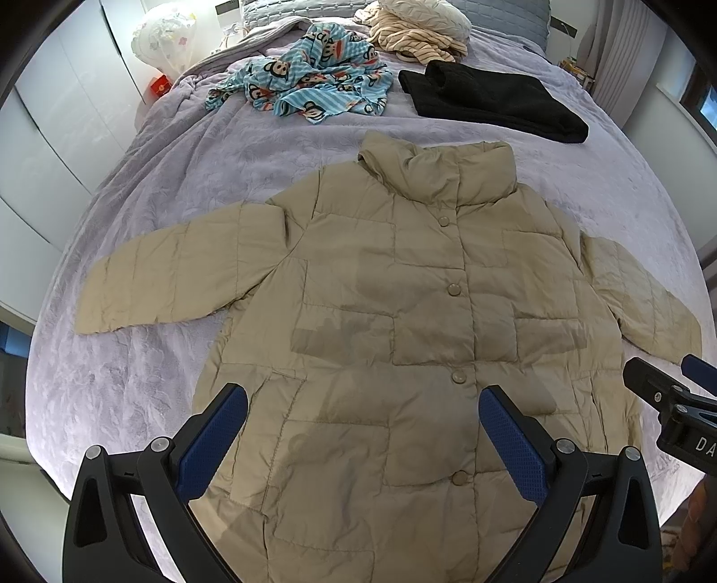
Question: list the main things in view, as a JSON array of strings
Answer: ["beige quilted jacket", "folded black fabric", "crumpled blue patterned fabric", "crumpled beige fabric", "clear balloon-like object", "bed", "curtain", "gripper fingers"]

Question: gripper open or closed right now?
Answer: The gripper is open, with its two fingers well apart.

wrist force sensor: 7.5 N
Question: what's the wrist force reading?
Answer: The wrist force sensor reads 7.5 N.

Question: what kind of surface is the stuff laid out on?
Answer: It's laid out on a bed with a pale lavender-grey plush cover.

Question: I'd like the distance from the camera to the beige quilted puffer jacket at column 403, row 323.
Answer: 0.286 metres

Question: As seen in the photo, which lies farther from the camera: the point at column 470, row 109 or the point at column 426, row 324?
Answer: the point at column 470, row 109

Question: Say the depth of the bed at column 148, row 179.
Answer: 0.411 metres

